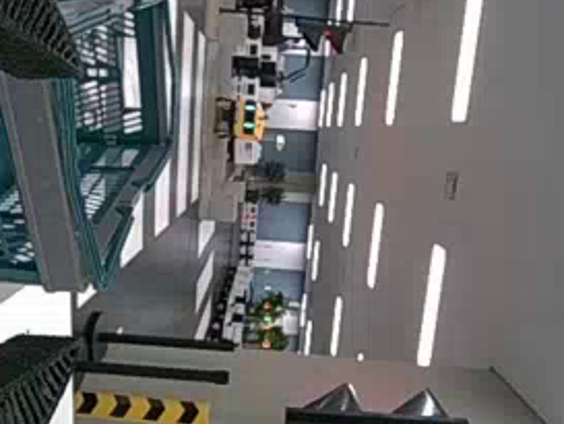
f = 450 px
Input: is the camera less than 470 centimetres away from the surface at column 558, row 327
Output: Yes.
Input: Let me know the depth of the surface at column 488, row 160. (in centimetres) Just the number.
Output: 354
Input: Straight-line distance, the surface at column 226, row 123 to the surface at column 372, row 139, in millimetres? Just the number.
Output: 2389
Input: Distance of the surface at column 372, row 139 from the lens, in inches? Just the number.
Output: 291
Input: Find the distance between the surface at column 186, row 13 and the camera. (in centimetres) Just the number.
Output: 466
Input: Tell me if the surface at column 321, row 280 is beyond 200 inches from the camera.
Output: Yes.
